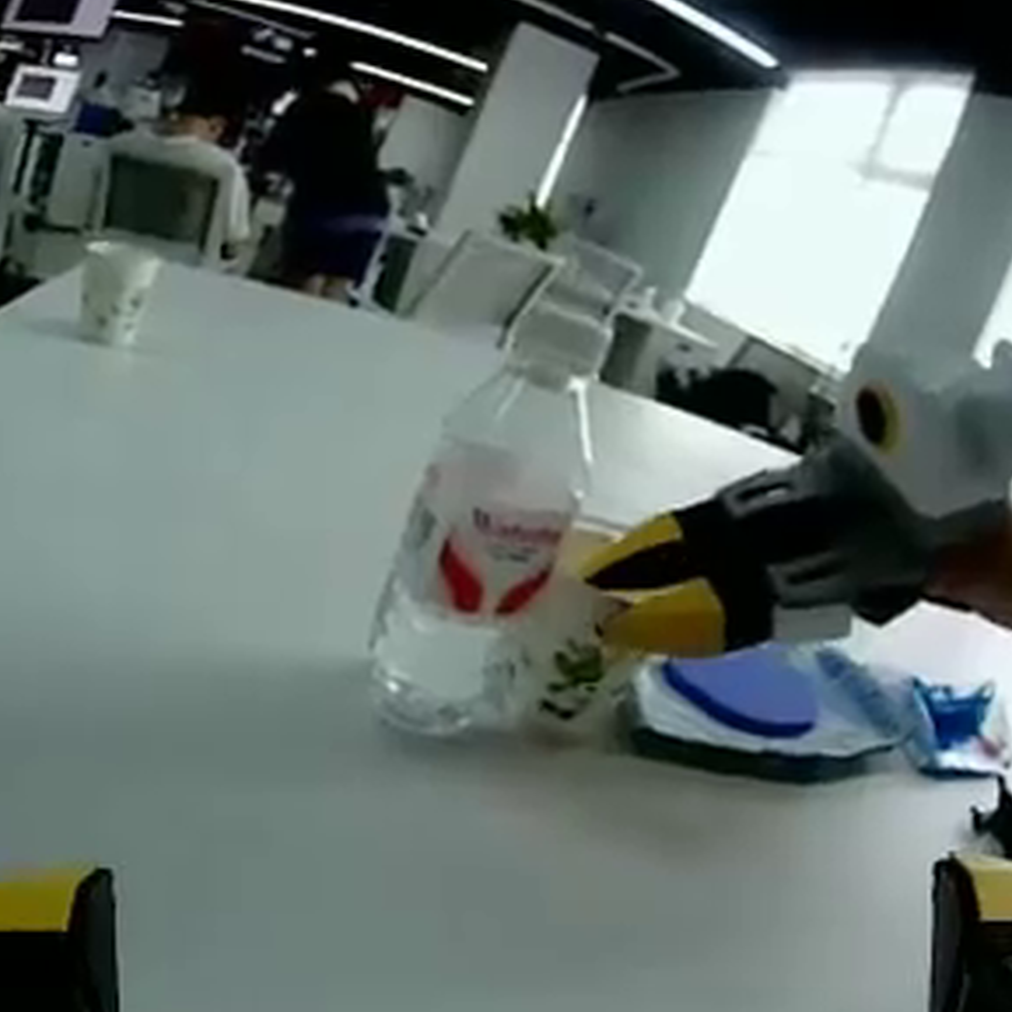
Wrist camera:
Which fits the blank to make this true, closer to or farther from: 'the bottle at pixel (506, 484) is ___ the camera than the paper cup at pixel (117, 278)'?
Answer: closer to
Should I tell a person facing the camera to turn to their right from the bottle at pixel (506, 484) to find the paper cup?
Answer: yes
Consider two statements: the bottle at pixel (506, 484) is to the right of the paper cup, and the bottle at pixel (506, 484) is to the left of the paper cup. Which statement holds, the second claim or the first claim?
Answer: the first claim
